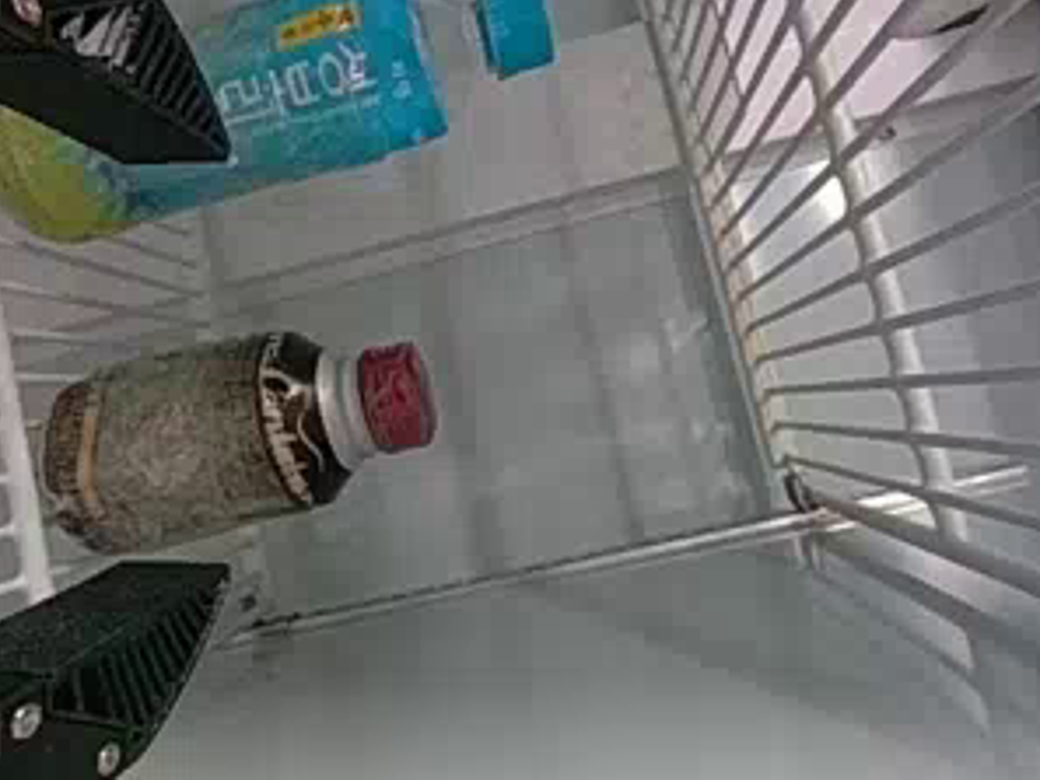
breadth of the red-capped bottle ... 0.062m
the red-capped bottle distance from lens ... 0.245m
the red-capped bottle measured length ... 0.130m
